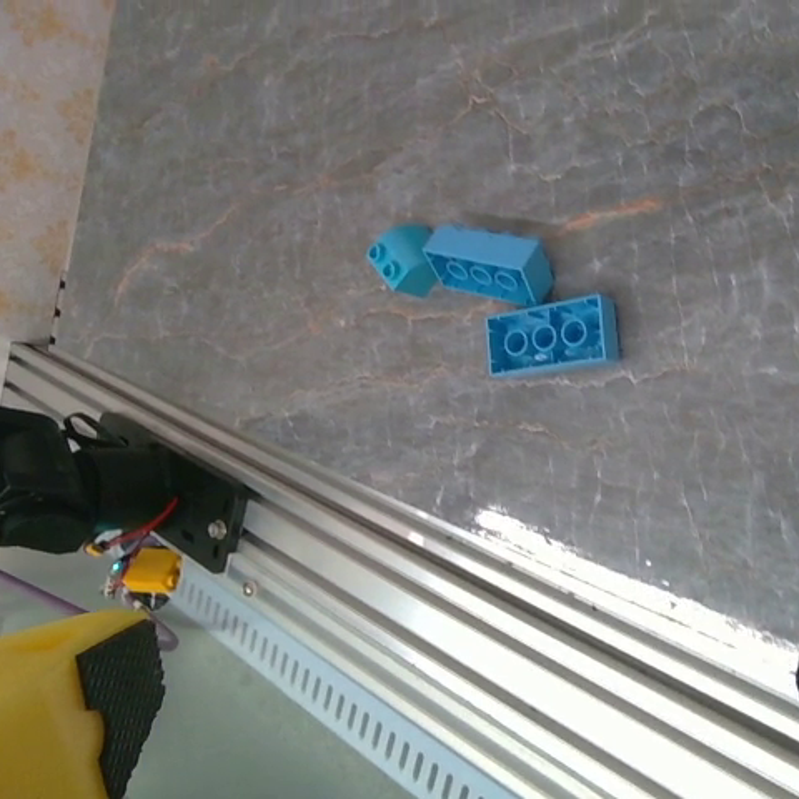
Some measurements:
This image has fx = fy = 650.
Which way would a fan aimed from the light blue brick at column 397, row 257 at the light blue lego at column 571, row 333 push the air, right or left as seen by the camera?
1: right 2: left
1
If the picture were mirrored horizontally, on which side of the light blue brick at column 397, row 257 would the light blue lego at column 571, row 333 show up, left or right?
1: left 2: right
1
